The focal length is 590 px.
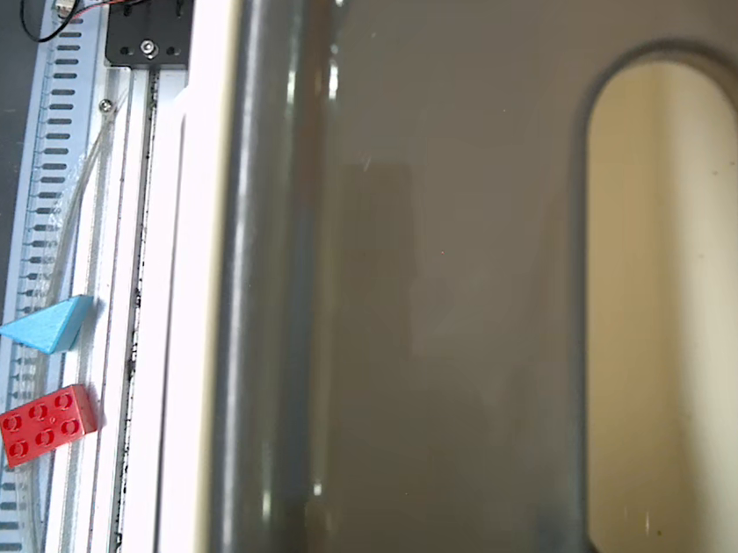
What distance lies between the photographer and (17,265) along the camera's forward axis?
0.428 m

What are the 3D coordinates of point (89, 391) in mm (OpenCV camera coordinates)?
(-192, 71, 422)

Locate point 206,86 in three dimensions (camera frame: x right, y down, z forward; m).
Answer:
(-0.018, -0.020, 0.066)

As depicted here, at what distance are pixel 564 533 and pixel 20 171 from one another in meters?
0.468

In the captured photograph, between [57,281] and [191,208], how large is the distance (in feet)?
1.352

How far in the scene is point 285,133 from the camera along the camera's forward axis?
2.72 inches

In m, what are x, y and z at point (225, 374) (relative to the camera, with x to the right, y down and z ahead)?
(-0.016, 0.010, 0.067)

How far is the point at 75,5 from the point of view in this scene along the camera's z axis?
44.4 cm

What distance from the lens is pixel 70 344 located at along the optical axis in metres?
0.415

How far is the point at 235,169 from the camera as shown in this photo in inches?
2.63

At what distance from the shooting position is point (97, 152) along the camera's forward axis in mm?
439

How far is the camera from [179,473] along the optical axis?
0.068 metres

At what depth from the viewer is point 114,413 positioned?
1.382ft

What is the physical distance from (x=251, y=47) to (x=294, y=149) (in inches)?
0.47

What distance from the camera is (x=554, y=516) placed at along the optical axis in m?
0.074
